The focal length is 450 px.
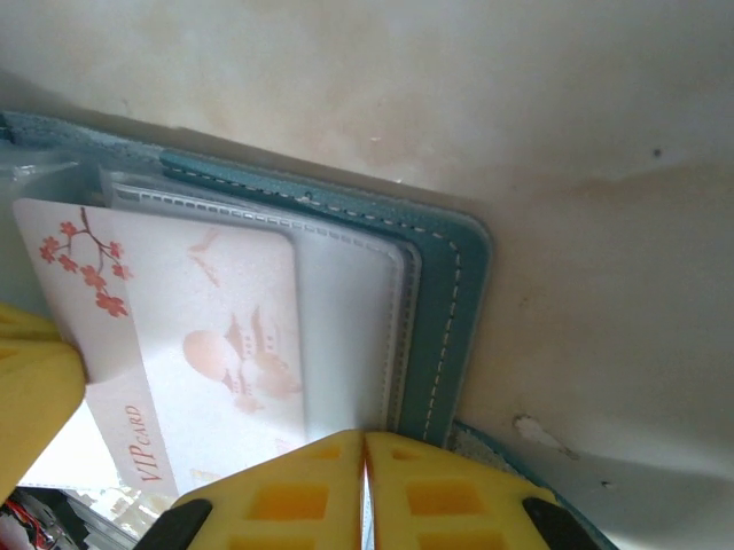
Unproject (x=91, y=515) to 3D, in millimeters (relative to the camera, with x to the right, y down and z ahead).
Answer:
(-181, 155, 293)

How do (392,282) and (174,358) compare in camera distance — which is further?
(174,358)

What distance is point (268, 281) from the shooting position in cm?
7.7

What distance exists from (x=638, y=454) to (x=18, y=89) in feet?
0.445

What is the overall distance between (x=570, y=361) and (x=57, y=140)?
10.1cm

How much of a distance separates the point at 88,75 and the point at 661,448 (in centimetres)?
11.6

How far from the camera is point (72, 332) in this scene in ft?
0.312

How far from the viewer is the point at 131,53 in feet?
0.245

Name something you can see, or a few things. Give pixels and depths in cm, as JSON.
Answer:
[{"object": "white VIP card", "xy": [207, 321], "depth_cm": 8.6}]

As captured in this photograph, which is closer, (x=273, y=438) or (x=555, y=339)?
(x=555, y=339)

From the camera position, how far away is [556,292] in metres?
0.062

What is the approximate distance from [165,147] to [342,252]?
38mm

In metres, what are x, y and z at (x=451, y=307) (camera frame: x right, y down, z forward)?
(0.013, 0.004, 0.069)

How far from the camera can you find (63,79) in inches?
3.37

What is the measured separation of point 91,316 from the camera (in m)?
0.092

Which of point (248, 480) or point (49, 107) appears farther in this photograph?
point (49, 107)

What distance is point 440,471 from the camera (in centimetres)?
7.1

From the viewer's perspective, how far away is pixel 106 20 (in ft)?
0.241
